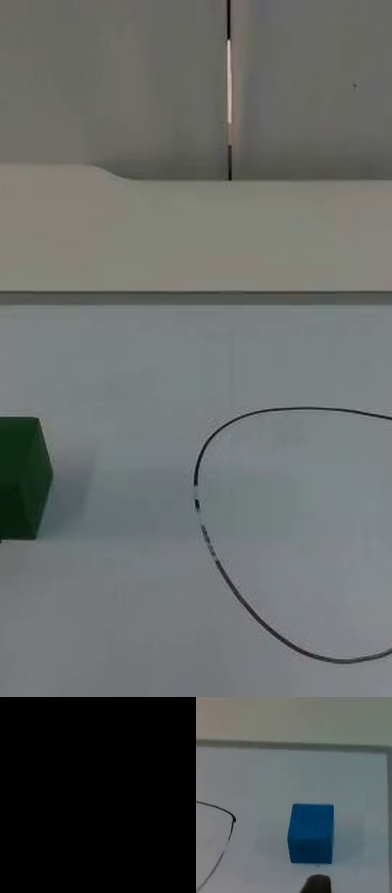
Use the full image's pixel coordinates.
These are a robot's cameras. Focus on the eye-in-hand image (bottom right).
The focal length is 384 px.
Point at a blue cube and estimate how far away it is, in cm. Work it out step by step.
Location: (311, 832)
Endpoints: (310, 804), (310, 863)
Size in the image = 863 - 804 = 59 px
True size ≈ 7.0 cm
Distance from the camera = focal length * true size / size in the image = 384 * 7.0 / 59 = 45.6 cm
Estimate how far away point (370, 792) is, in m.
0.54
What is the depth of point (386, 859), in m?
0.46
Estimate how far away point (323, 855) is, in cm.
44.1
